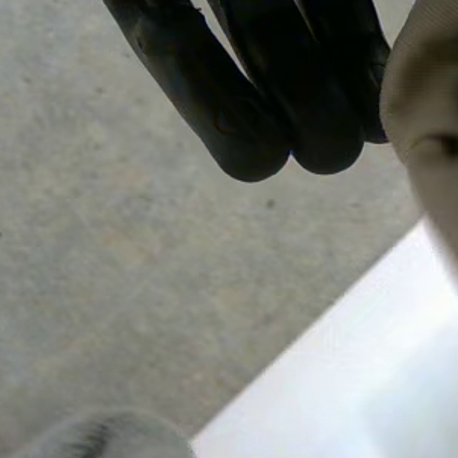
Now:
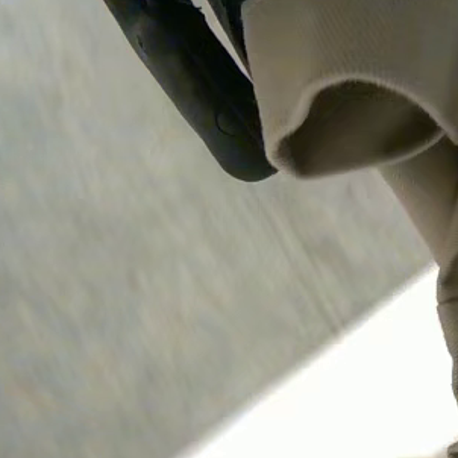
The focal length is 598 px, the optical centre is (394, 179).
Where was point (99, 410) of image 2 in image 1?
[219, 253]
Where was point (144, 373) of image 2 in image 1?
[266, 203]
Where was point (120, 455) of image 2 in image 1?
[257, 307]
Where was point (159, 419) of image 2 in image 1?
[296, 259]
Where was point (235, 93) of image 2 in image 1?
on the gripper
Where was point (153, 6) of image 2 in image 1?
on the gripper
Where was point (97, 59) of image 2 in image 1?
out of view
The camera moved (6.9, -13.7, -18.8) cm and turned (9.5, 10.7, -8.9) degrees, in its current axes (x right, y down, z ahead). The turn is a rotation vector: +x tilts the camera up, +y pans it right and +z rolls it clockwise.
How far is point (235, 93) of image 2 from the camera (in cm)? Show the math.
In image 1: it moves with the camera, so can't triangulate
Depth ≈ 12.6 cm
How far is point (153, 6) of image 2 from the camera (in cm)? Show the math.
In image 1: it moves with the camera, so can't triangulate
Depth ≈ 12.0 cm
